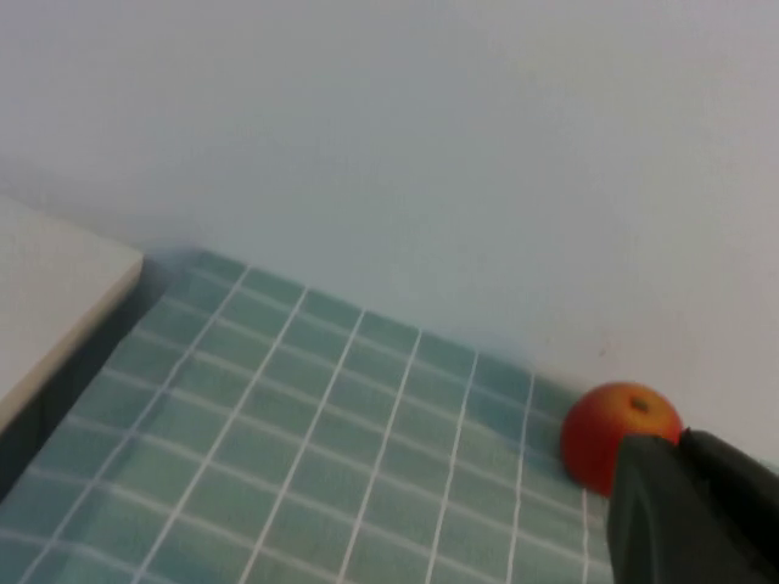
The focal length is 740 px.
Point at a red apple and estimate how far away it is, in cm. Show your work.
Pixel: (605, 427)
Endpoints: (565, 469), (661, 396)
Size in the image = sqrt((661 - 565)**2 + (469 - 396)**2) = 121 px
True size ~ 8.4 cm
Depth = focal length * true size / size in the image = 740 * 8.4 / 121 = 51.4 cm
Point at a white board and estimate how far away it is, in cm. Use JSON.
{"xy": [50, 285], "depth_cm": 52.4}
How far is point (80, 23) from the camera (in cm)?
51.7
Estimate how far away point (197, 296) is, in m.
0.561
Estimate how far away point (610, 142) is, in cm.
49.9
